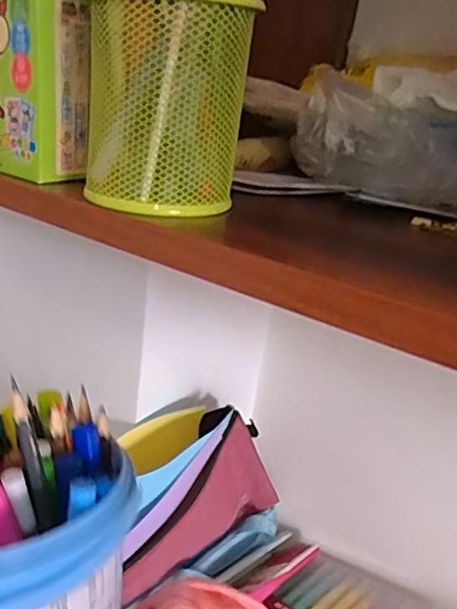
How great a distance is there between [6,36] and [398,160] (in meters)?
0.23

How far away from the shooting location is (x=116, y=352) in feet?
2.19

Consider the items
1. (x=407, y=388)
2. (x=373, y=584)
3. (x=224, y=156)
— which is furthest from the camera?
(x=407, y=388)

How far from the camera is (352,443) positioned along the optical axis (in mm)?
703

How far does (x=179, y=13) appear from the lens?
277 mm

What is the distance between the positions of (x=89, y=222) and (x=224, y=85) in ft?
0.31

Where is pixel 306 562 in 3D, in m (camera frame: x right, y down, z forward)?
(0.079, 0.274, 0.601)

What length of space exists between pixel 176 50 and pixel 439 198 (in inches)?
6.55

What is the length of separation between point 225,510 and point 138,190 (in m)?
0.40

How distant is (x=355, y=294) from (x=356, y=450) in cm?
51.3

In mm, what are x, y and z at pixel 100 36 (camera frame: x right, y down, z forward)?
(-67, -131, 308)

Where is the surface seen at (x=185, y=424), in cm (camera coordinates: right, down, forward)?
(-4.2, 11.5, 53.5)

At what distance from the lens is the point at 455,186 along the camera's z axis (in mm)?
346

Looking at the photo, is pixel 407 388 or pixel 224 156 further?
pixel 407 388

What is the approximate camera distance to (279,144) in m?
0.45

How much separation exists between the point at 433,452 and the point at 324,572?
18.3 cm

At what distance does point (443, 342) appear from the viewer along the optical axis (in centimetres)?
21.3

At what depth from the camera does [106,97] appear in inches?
12.46

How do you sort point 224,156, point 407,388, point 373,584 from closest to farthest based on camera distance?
point 224,156
point 373,584
point 407,388

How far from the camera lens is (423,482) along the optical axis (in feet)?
2.19

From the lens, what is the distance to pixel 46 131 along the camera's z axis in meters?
0.35

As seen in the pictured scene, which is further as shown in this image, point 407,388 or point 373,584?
point 407,388
